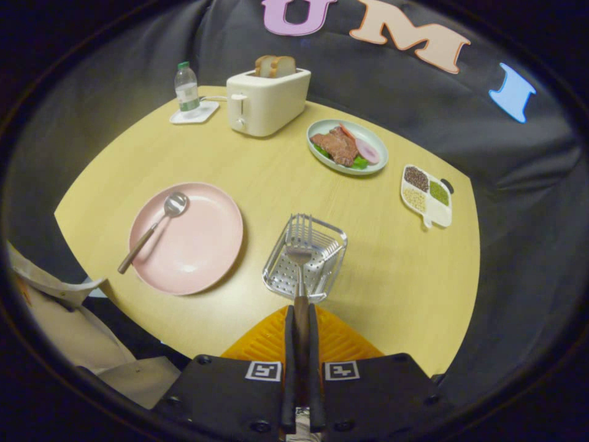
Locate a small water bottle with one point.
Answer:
[187, 89]

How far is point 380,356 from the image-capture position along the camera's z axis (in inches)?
2.40

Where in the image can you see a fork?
[299,245]

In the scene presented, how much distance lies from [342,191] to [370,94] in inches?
18.28

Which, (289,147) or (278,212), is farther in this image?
(289,147)

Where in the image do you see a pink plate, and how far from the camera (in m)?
[202, 245], 0.309 m

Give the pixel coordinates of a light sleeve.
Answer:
[73,325]

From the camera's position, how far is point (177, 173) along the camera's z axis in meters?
0.377

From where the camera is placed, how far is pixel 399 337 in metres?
0.267

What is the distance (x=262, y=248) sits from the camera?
0.325 m

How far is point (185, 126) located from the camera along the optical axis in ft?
1.494

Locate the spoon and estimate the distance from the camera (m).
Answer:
(153, 227), 0.299 m

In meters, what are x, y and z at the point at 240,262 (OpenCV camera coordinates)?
(-0.088, 0.076, 0.309)

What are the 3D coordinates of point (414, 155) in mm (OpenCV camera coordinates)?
(362, -237, 505)

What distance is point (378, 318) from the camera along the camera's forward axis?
284 mm

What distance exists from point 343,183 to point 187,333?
443 mm

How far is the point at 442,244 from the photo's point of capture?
0.369 m

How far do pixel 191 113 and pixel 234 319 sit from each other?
0.608m

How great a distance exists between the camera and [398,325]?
279 mm

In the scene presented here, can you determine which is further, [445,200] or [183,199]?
[445,200]

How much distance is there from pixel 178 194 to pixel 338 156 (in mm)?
323

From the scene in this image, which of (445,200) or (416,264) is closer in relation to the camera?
(416,264)

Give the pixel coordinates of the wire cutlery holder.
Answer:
(331, 258)
